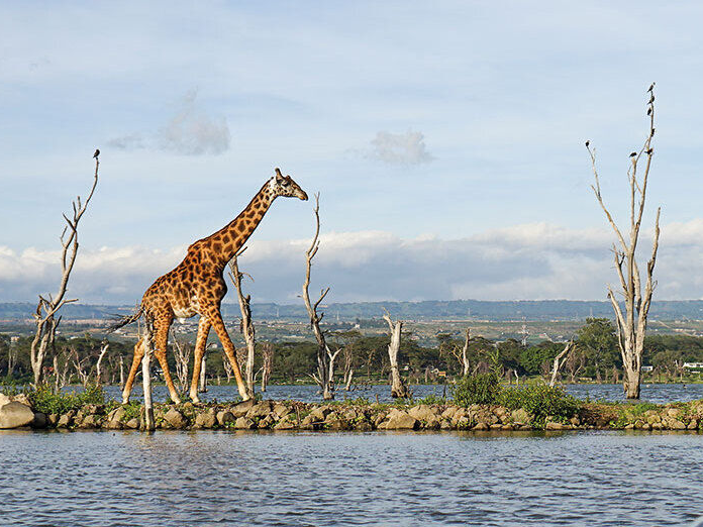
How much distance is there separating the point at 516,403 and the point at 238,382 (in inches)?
273

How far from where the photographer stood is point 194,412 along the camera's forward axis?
31.2 m

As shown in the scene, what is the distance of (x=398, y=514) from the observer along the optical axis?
13.8 m

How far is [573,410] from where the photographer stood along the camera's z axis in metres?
30.4

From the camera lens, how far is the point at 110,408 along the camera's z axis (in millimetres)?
32613

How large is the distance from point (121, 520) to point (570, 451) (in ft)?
35.5

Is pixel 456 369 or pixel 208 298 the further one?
pixel 456 369

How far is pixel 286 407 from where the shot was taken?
31.1m

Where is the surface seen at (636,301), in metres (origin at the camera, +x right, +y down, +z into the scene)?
(8.78, 1.17, 37.67)

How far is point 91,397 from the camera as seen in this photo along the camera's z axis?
34.7 metres

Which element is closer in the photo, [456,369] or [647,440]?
[647,440]

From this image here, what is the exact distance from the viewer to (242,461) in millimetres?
21107

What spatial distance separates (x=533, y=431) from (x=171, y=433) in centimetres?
841

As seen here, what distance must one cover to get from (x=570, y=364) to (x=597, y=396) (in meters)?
22.7

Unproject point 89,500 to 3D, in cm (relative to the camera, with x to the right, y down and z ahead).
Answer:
(-320, 295, 1594)

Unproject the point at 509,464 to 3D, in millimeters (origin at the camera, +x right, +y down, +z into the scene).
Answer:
(2553, 3263, 19915)

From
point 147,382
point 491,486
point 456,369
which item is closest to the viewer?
point 491,486

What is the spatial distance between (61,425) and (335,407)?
695 cm

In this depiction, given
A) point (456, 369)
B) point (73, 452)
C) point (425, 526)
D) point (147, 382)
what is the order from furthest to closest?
point (456, 369)
point (147, 382)
point (73, 452)
point (425, 526)

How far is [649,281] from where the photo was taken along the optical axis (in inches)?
1441

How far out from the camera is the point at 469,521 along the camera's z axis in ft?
42.7

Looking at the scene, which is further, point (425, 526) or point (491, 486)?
point (491, 486)

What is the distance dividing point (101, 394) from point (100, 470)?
16.2m
